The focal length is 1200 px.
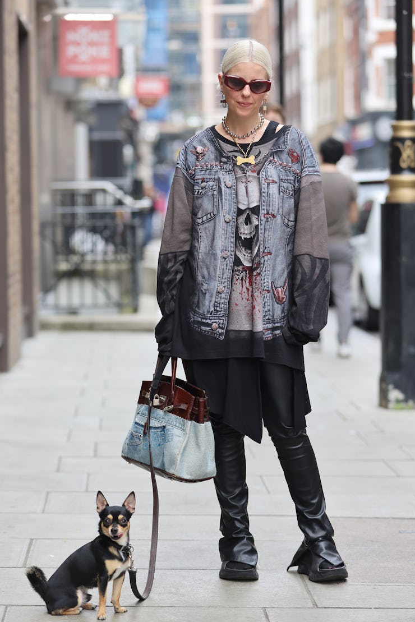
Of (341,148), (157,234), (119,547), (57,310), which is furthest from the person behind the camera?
(157,234)

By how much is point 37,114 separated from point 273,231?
43.5ft

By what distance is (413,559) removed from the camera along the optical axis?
187 inches

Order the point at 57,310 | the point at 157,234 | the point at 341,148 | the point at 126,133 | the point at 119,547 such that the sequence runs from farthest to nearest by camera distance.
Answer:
the point at 157,234 > the point at 126,133 > the point at 57,310 > the point at 341,148 > the point at 119,547

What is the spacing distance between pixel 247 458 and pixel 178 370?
11.9 feet

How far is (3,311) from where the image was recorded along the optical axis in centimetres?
982

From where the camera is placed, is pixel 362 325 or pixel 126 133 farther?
pixel 126 133

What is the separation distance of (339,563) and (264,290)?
1.05 metres

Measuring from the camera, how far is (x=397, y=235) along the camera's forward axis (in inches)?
316

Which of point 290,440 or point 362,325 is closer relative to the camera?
point 290,440

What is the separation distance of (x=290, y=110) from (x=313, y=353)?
6780cm

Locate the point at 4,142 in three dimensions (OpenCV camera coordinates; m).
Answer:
(-1.67, -1.38, 9.83)

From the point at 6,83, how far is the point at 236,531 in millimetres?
6361

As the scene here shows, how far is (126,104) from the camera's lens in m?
38.5

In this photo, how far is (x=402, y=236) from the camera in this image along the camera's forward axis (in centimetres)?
803

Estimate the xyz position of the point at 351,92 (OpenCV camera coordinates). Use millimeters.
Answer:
(6731, -10195, 55733)

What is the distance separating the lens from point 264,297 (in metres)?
4.27

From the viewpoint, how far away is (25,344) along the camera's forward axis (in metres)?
11.9

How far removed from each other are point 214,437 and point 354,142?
51.1 m

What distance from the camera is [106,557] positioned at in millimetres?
3820

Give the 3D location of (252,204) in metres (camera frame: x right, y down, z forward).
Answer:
(0.16, -0.38, 4.28)

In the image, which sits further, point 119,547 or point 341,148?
point 341,148

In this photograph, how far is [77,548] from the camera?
479 cm
